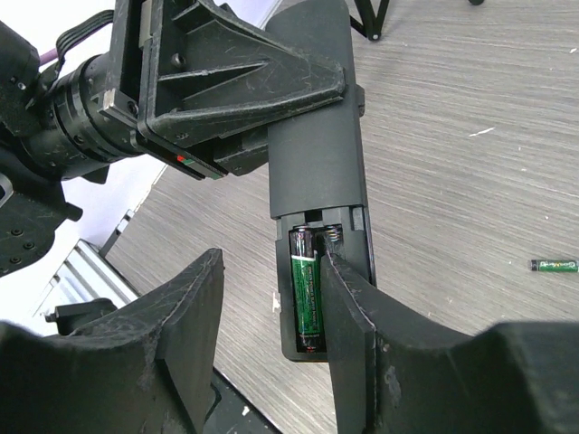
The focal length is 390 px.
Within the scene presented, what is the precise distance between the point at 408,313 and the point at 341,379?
26 mm

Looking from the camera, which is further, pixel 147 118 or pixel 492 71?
pixel 492 71

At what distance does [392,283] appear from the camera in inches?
15.66

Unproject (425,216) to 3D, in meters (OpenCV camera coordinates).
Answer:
(0.141, 0.000, 0.411)

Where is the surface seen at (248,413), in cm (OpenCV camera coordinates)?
(-4.3, 20.6, 40.6)

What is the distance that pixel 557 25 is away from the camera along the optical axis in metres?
0.433

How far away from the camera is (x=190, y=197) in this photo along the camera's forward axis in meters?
0.589

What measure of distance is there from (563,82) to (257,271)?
1.265 feet

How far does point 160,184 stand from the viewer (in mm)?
636

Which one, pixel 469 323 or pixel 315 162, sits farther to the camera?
pixel 469 323

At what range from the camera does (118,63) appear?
0.567 ft

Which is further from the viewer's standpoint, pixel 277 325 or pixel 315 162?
pixel 277 325

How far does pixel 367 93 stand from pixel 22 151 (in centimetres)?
40.9

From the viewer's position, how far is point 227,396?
0.425 metres

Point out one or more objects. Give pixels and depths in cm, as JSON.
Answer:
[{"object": "dark green battery", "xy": [307, 289], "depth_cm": 13.8}]

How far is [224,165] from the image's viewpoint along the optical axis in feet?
0.646

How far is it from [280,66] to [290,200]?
0.056m

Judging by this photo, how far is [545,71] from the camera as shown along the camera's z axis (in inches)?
16.41
